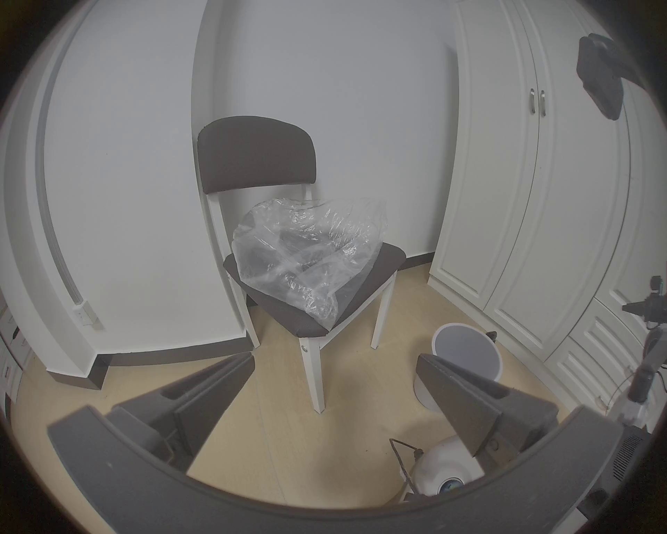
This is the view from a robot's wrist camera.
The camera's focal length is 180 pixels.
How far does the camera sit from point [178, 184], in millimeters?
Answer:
roughly 333 mm
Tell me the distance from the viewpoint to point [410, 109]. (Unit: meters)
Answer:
roughly 0.682 m
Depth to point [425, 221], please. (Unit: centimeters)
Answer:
roughly 109.8 cm
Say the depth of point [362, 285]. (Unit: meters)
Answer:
roughly 0.348 m
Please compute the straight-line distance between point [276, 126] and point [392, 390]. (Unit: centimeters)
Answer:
roughly 94.3 cm
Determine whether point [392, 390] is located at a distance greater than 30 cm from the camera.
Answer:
yes
